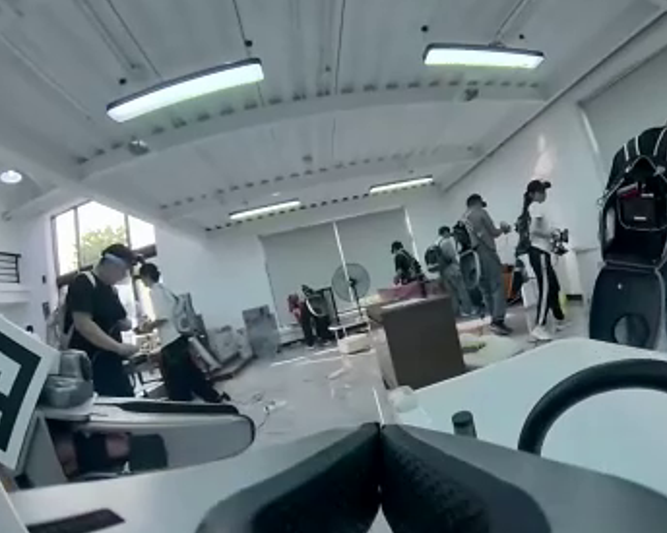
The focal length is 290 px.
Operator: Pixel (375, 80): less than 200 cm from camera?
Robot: Nope
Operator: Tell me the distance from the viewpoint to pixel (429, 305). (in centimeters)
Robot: 227.9 cm
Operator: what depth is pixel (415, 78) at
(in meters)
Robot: 3.770 m
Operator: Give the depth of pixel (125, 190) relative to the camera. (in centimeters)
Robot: 499.1 cm
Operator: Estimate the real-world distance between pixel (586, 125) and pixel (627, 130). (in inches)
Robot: 31.2 in
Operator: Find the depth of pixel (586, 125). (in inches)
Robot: 148.0 in
